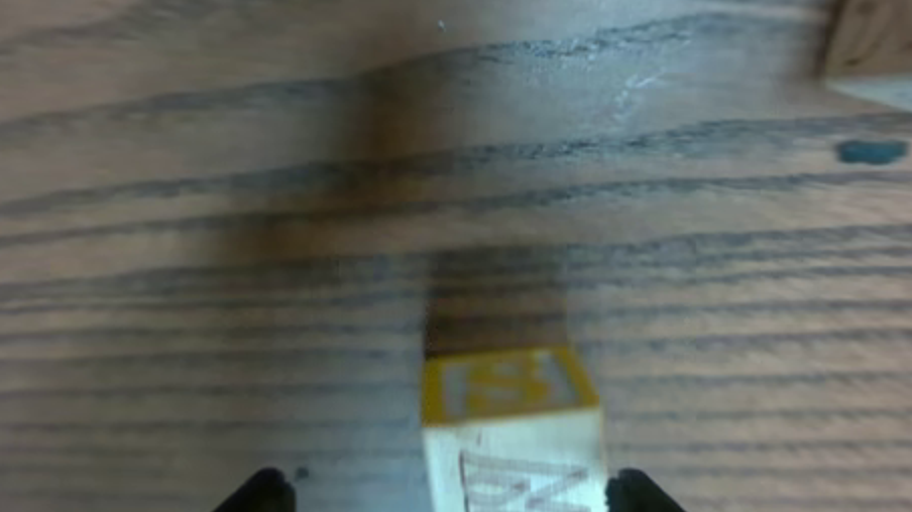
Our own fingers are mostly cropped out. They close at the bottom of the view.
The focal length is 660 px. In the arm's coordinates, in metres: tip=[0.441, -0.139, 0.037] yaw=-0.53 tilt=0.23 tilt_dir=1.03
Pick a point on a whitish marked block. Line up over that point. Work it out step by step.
Whitish marked block: at (507, 402)
Spot straight below the gripper: (434, 502)
Offset right in the picture: about 0.011 m
Offset up in the picture: about 0.012 m
Picture right, in the arm's axes = (cos(yaw), sin(yaw)) = (cos(-0.53), sin(-0.53)) = (0.863, -0.506)
Picture up, in the arm's axes = (-sin(yaw), cos(yaw)) = (0.506, 0.863)
Move = offset right * picture right + offset up * picture up = 0.011 * (0.863, -0.506) + 0.012 * (0.506, 0.863) = (0.016, 0.005) m
Target = tip + move = (0.441, -0.139) + (0.016, 0.005) = (0.457, -0.134) m
Length of the move = sqrt(0.016^2 + 0.005^2) = 0.017 m
Lined up before moving (within 0.02 m)? 0.017 < 0.02, so yes
